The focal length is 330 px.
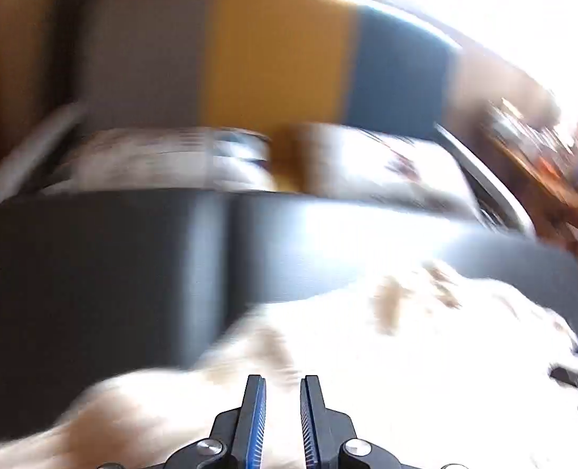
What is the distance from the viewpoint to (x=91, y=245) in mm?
304

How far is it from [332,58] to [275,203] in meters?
0.68

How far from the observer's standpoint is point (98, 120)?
81.2 centimetres

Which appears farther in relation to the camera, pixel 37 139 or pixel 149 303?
pixel 37 139

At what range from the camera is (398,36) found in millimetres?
846

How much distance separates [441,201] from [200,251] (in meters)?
0.73

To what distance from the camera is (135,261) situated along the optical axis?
0.29 metres

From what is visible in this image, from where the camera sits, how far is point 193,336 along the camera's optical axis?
24.1 centimetres

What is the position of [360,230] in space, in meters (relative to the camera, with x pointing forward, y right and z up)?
(0.381, 0.085, 0.006)

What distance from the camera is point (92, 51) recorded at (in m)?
0.71

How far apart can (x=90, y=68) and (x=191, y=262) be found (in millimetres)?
832

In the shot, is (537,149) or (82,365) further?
(537,149)

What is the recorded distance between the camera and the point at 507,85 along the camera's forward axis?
4.075 feet

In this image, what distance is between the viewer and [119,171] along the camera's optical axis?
0.61 metres

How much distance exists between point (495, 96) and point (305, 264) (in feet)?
5.13

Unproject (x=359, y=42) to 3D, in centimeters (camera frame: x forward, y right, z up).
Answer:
(84.0, 20.7, 58.7)

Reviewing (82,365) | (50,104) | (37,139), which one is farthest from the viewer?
(50,104)

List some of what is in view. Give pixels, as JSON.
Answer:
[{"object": "sweater", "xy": [422, 351]}]
